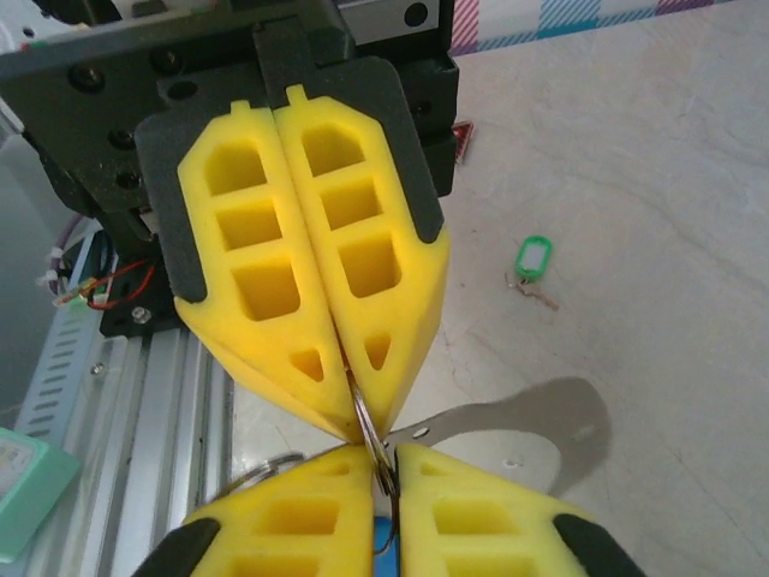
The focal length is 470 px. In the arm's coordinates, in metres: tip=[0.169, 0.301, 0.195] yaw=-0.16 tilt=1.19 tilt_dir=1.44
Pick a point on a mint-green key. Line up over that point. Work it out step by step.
Mint-green key: pixel (532, 257)
Spot straight below the gripper: (386, 468)
Offset right in the image ~ 0.101 m
Offset up in the image ~ 0.226 m
Image right, in the arm's axes = (cos(yaw), sin(yaw)) = (cos(-0.16), sin(-0.16)) = (0.987, -0.159)
Image up, in the arm's axes = (-sin(yaw), cos(yaw)) = (0.159, 0.987)
Move = offset right * image right + offset up * image up = 0.101 * (0.987, -0.159) + 0.226 * (0.159, 0.987) = (0.136, 0.207) m
Goal = tip + move = (0.169, 0.301) + (0.136, 0.207) = (0.305, 0.508) m
Length of the move = sqrt(0.136**2 + 0.207**2) = 0.248 m
Lined up before moving (within 0.02 m)? 0.248 >= 0.02, so no
